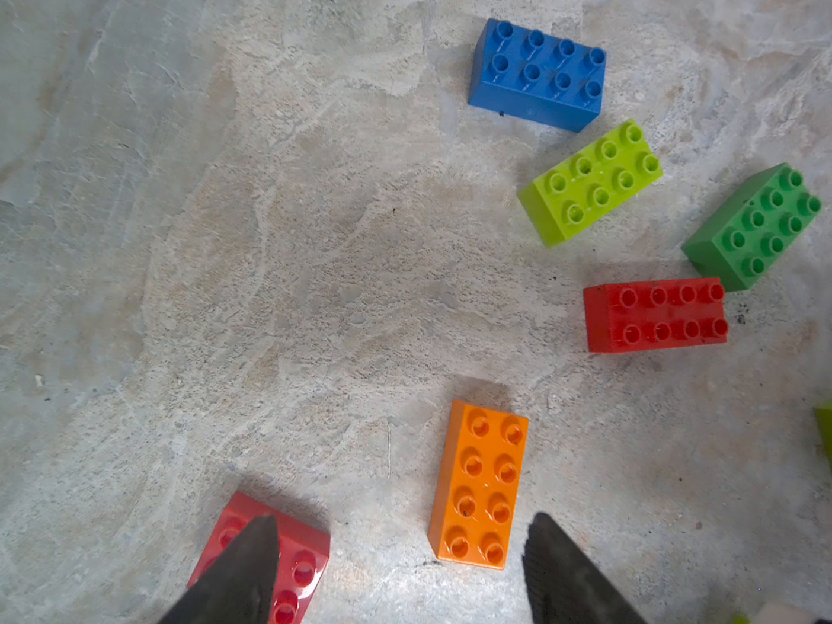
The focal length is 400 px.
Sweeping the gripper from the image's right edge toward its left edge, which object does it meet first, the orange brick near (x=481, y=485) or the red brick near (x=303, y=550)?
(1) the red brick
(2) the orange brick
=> (2) the orange brick
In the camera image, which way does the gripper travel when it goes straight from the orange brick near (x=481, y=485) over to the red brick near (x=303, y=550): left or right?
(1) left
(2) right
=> (1) left
